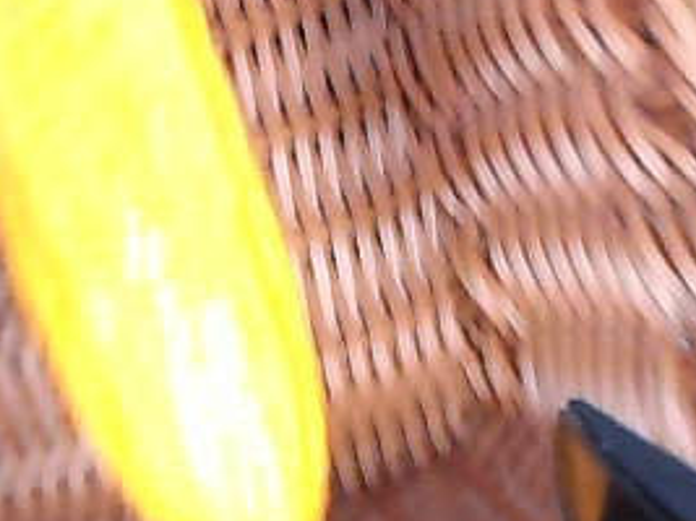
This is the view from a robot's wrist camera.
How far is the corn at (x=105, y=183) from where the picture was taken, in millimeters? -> Approx. 186 millimeters.
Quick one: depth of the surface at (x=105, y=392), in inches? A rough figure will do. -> Approx. 7 inches.
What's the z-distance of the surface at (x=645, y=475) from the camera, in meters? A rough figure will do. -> Approx. 0.11 meters.
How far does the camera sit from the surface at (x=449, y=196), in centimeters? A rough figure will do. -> Approx. 24 centimeters.
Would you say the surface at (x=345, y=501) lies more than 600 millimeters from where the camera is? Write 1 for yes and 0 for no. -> 0
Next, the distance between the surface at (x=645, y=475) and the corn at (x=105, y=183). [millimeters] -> Approx. 106 millimeters.
